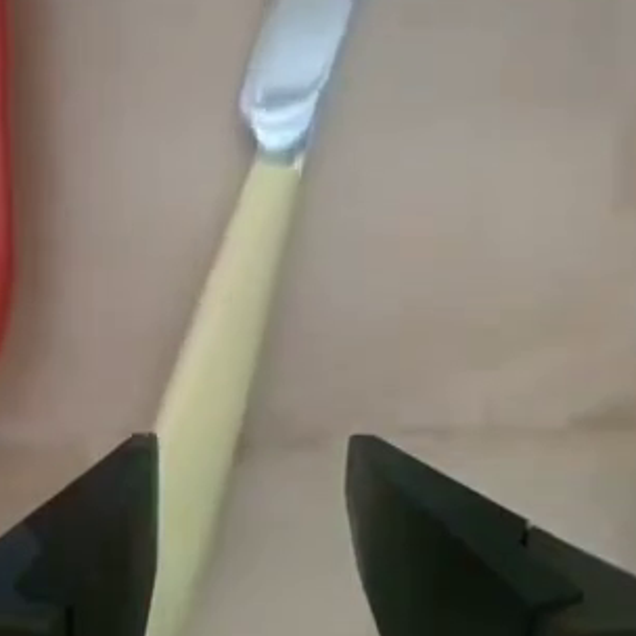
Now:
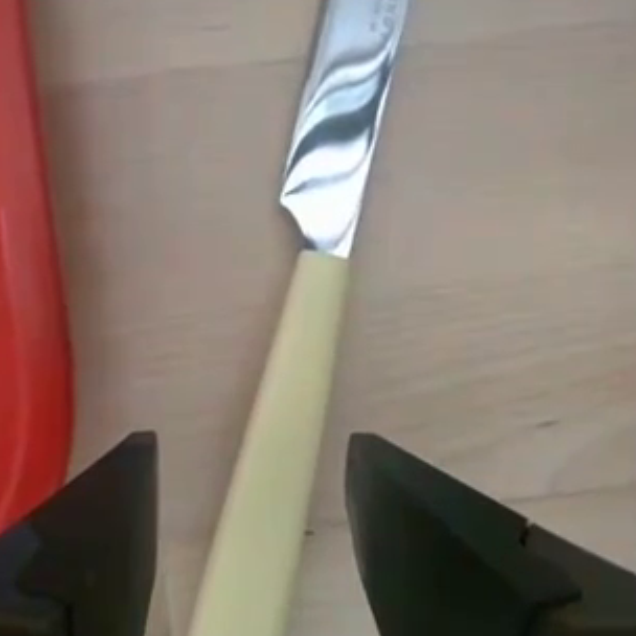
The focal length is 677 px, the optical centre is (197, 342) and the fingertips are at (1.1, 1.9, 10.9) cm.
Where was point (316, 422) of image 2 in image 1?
[256, 340]
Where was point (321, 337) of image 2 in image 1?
[266, 249]
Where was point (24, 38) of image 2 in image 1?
out of view
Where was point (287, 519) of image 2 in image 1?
[223, 440]
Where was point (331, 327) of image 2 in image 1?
[277, 240]
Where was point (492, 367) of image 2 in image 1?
[432, 294]
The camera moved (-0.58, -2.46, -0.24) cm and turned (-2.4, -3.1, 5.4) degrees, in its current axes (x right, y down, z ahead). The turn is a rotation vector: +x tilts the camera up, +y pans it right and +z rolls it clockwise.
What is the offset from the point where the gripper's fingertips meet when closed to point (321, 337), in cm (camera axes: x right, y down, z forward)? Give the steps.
Same point in image 1: (266, 249)
Lens distortion: small
Without the rotation = (266, 249) rotated by (2.4, 3.1, -5.4) degrees = (293, 211)
Parallax in y = 211 - 337 = -126 px
Pixels from centre = 211 - 342 = -131 px
Depth = (focal length * move down - pixels from centre * move ahead) / parallax = (677 * (-2.46) - (-131) * (-0.24)) / (-126) = (-1665.42 - 31.44) / (-126) = -1696.86 / (-126) = 13.5 cm
Right of the camera = (x - centre x) * depth / focal length = (321 - 197) * 13.5 / 677 = 2.5 cm
Down from the camera = (y - centre y) * depth / focal length = (337 - 342) * 13.5 / 677 = -0.1 cm
From the fingertips = (right, down, depth) - fingertips = (2.5, -0.1, 13.5) - (1.1, 1.9, 10.9) = (1.4, -2.0, 2.6) cm
Is that point where the fingertips would close? no
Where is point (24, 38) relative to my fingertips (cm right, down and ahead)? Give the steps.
Same point in image 1: out of view, so can't triangulate
Estimated depth ≈ 11.3 cm
Right of the camera = (x - centre x) * depth / focal length = (24 - 197) * 11.3 / 677 = -2.9 cm
Down from the camera = (y - centre y) * depth / focal length = (38 - 342) * 11.3 / 677 = -5.1 cm
From the fingertips = (right, down, depth) - fingertips = (-2.9, -5.1, 11.3) - (1.1, 1.9, 10.9) = (-4.0, -7.0, 0.4) cm
Is that point where the fingertips would close? no
